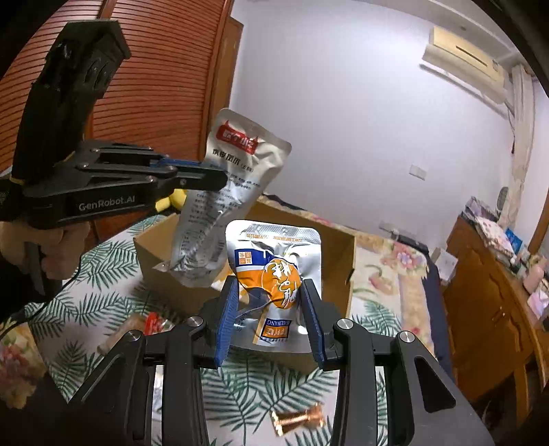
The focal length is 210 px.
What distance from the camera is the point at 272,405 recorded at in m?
0.206

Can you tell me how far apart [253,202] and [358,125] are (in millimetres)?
1806

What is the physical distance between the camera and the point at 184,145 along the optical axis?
100.5 centimetres

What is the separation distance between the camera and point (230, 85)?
1.799 metres

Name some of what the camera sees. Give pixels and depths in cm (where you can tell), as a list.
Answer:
- tan bar (116, 336)
- gold-wrapped candy (298, 422)
- bed (103, 302): 27.4 cm
- tall silver pouch (226, 202): 18.0 cm
- red-and-white packet (154, 323): 25.5 cm
- squarer silver pouch (274, 274): 12.0 cm

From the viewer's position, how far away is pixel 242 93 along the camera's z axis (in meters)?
1.853

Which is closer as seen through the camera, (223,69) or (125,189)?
(125,189)

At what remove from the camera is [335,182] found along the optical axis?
1.884 metres

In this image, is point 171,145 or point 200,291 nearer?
point 200,291

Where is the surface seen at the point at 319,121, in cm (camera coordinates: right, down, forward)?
(45.7, -95.5, 169.2)

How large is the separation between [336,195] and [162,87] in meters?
1.697

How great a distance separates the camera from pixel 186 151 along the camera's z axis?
1045 millimetres

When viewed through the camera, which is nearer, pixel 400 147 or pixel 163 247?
pixel 163 247

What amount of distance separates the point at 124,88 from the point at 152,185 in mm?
842

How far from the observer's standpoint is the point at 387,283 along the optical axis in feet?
2.815

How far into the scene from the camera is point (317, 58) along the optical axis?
141.1 centimetres

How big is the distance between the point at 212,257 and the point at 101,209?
0.126 m

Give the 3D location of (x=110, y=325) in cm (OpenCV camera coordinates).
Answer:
(-25.8, 16.0, 24.3)
